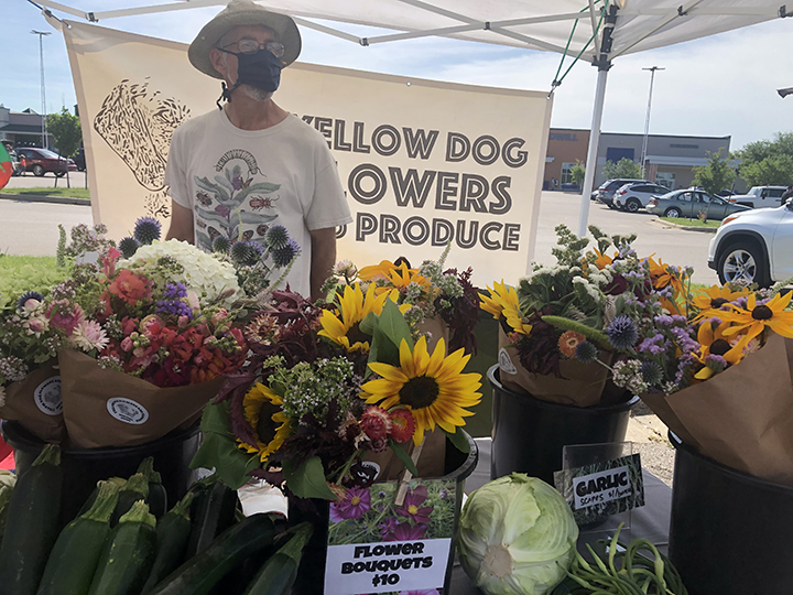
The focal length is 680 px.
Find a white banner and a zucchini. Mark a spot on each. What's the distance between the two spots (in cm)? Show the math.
White banner: at (368, 134), depth ≈ 307.5 cm
Zucchini: at (171, 542), depth ≈ 100.8 cm
Difference across the image ≈ 112.3 cm
Depth difference = 307.5 - 100.8 = 206.7 cm
Total distance = √(difference across the image² + depth difference²) = √(112.3² + 206.7²) = 235.2 cm
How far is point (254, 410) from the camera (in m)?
0.985
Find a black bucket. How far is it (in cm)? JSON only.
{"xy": [547, 431], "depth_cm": 128.7}
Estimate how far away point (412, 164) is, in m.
3.141
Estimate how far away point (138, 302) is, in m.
1.099
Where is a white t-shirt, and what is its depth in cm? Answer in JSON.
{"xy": [256, 183], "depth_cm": 220.9}
